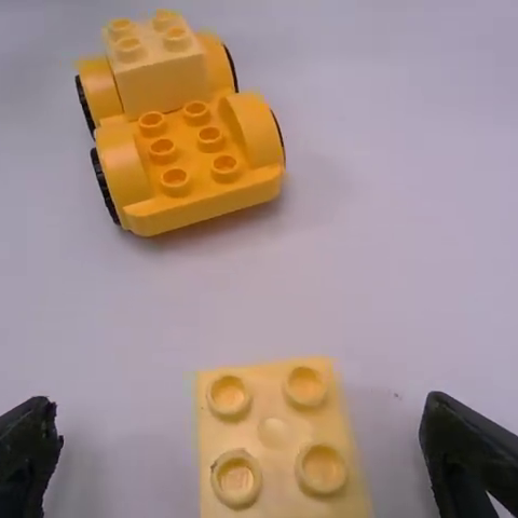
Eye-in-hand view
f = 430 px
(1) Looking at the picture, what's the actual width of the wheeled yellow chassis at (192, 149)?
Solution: roughly 54 mm
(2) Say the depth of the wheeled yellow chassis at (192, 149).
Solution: Maybe 143 mm.
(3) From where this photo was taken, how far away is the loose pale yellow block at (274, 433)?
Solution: It's about 89 mm away.
